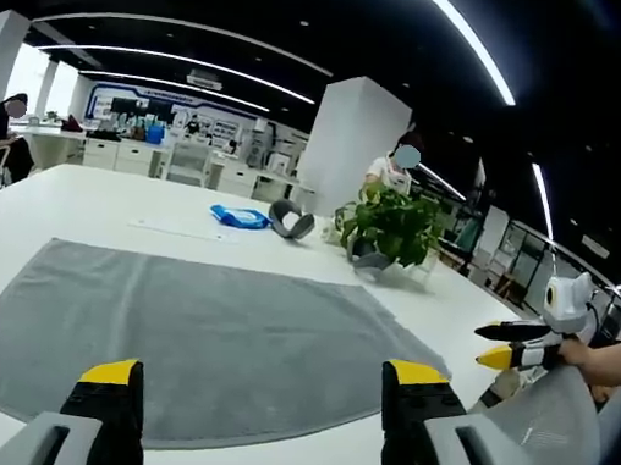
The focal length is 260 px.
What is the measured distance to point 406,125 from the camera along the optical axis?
12.280 ft

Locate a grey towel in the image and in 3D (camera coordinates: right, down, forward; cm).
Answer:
(198, 335), at (-13.4, 12.5, 27.6)

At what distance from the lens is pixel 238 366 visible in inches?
10.12

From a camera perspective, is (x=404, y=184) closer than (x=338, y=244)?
No

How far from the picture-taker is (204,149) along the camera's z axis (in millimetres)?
2624

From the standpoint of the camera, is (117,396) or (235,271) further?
(235,271)

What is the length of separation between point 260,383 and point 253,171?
2.897 metres

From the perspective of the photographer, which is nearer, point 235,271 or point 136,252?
point 136,252

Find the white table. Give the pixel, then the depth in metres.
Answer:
[73,201], 0.448 metres

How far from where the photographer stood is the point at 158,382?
0.185 m

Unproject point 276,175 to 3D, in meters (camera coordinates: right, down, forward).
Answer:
(-0.444, -0.781, 3.434)

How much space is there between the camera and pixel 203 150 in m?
2.618

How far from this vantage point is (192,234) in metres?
0.565

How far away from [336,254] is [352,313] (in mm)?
367

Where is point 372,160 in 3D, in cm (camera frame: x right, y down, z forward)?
(92.1, -105.2, 362.7)

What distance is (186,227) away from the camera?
1.940 feet

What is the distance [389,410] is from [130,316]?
0.301m

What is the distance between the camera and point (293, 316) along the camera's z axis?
40.6cm

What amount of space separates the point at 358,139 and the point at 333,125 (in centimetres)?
52.7
